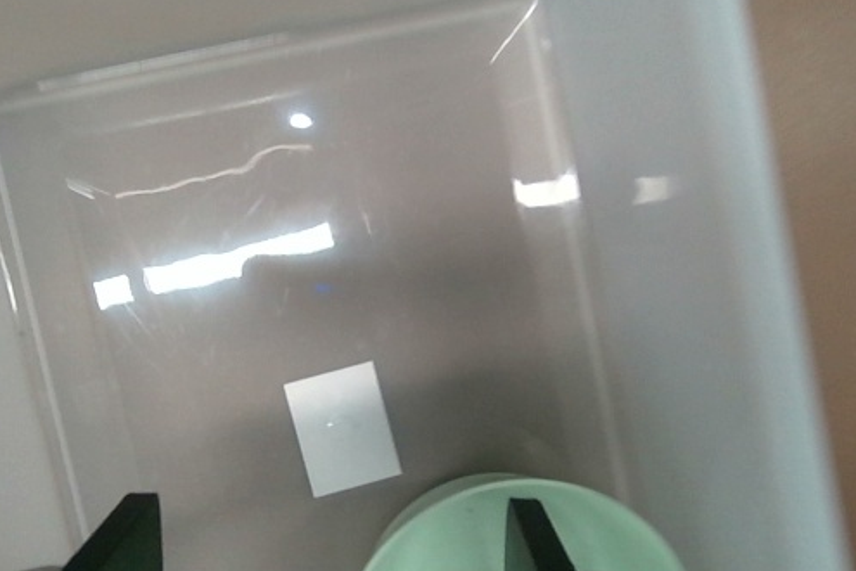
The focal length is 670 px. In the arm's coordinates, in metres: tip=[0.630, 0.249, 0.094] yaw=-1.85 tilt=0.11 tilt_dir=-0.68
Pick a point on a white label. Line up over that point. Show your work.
White label: pixel (346, 424)
Where the gripper would land: (340, 453)
Gap right in the picture: about 0.003 m
Gap up in the picture: about 0.011 m
Picture right, in the arm's axes = (cos(yaw), sin(yaw)) = (cos(-1.85), sin(-1.85)) = (-0.276, -0.961)
Picture up, in the arm's axes = (-sin(yaw), cos(yaw)) = (0.961, -0.276)
Move = gap right * picture right + gap up * picture up = 0.003 * (-0.276, -0.961) + 0.011 * (0.961, -0.276) = (0.010, -0.006) m
New position = tip + move = (0.630, 0.249) + (0.010, -0.006) = (0.640, 0.243) m
Distance to move = sqrt(0.010^2 + (-0.006)^2) = 0.012 m
Lined up before the move (within 0.02 m)? 0.012 < 0.02, so yes
